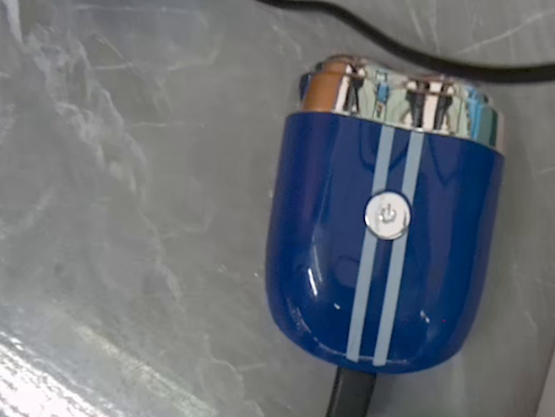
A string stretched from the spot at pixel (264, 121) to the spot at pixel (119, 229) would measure 49 mm.
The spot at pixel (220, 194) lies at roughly 168 mm from the camera.
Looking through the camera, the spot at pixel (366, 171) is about 131 mm away.
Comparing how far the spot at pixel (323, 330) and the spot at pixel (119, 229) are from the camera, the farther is the spot at pixel (119, 229).
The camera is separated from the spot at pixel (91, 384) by 164 mm.
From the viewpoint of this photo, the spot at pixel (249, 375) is 159 mm away.
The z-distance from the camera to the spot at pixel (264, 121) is 170 mm.
